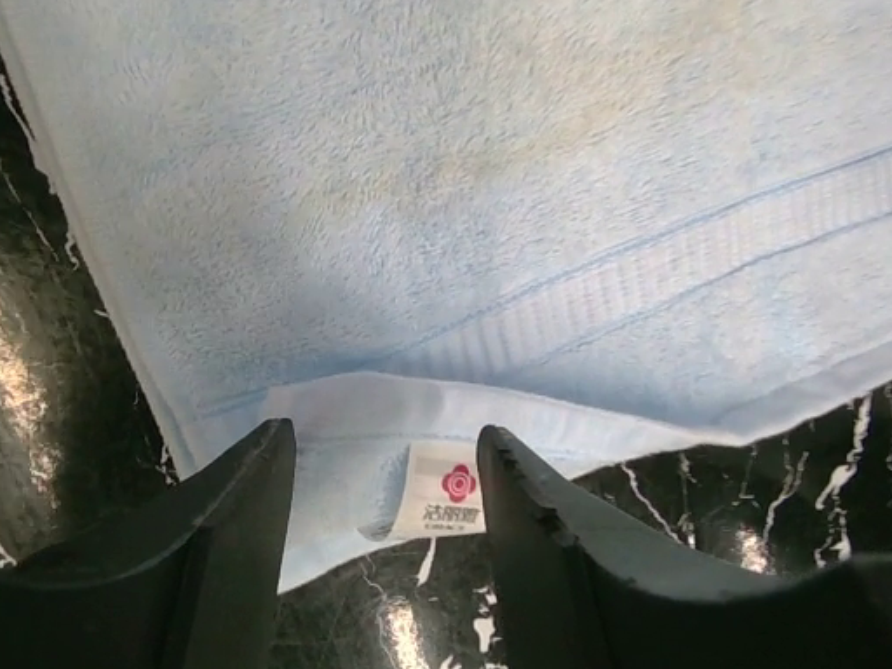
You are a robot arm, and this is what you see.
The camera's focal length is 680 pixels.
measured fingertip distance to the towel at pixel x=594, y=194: 0.10 metres
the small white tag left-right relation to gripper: Right
